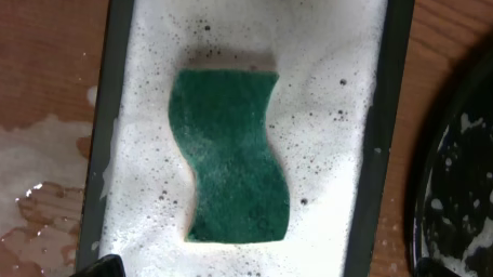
| teal sponge position in the image | (230, 156) |
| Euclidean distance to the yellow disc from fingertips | No yellow disc in view |
| depth at the black tray at (375, 150) | 0.260m |
